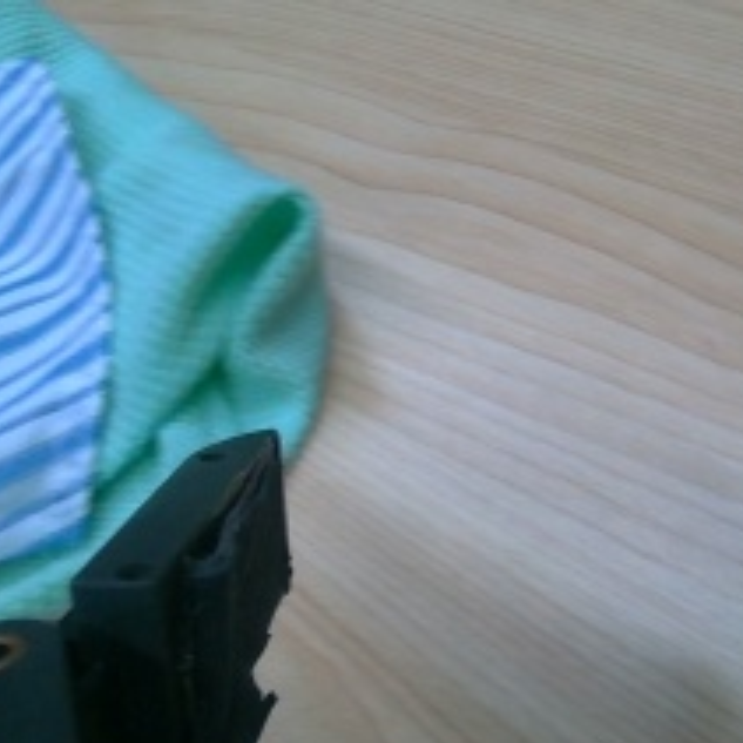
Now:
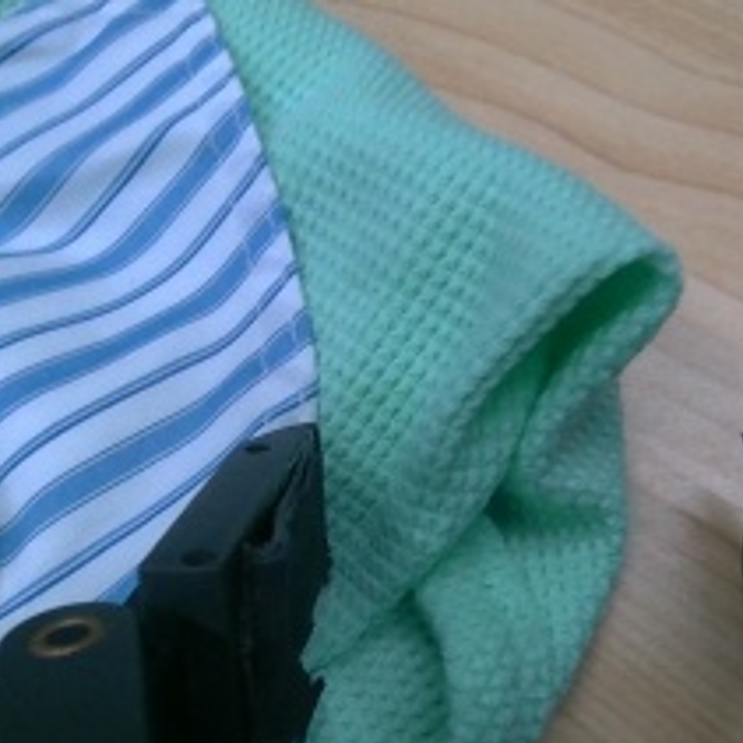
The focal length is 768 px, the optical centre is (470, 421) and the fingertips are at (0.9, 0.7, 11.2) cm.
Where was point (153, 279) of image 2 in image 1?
[19, 261]
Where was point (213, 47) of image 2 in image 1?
[50, 102]
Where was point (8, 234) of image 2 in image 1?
out of view
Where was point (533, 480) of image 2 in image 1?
[240, 357]
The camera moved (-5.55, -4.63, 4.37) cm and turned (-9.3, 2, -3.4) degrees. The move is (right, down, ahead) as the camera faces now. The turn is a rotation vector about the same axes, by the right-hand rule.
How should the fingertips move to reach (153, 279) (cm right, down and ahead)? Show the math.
Same point in image 1: (19, 261)
Lens distortion: small
Without the rotation = (19, 261) rotated by (9.3, -2, 3.4) degrees = (-28, 90)
Disparity in y = 90 − 279 = -189 px
Pixels from centre = 90 − 421 = -331 px
Depth = (focal length × move down − pixels from centre × move ahead) ÷ disparity = (768 × (-4.63) − (-331) × 4.37) ÷ (-189) = (-3555.84 − (-1446.47)) ÷ (-189) = -2109.37 ÷ (-189) = 11.2 cm
Right of the camera = (x − centre x) × depth ÷ focal length = (153 − 470) × 11.2 ÷ 768 = -4.6 cm
Down from the camera = (y − centre y) × depth ÷ focal length = (279 − 421) × 11.2 ÷ 768 = -2.1 cm
Offset = (right, down, depth) − fingertips = (-4.6, -2.1, 11.2) − (0.9, 0.7, 11.2) = (-5.5, -2.8, 0.0) cm
Between the fingers? no
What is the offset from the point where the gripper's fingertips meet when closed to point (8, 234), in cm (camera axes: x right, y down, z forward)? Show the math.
Same point in image 1: out of view, so can't triangulate
Depth by eye ≈ 11.6 cm
Right of the camera = (x − centre x) × depth ÷ focal length = (8 − 470) × 11.6 ÷ 768 = -7.0 cm
Down from the camera = (y − centre y) × depth ÷ focal length = (234 − 421) × 11.6 ÷ 768 = -2.8 cm
Offset = (right, down, depth) − fingertips = (-7.0, -2.8, 11.6) − (0.9, 0.7, 11.2) = (-7.9, -3.5, 0.4) cm
Between the fingers? no
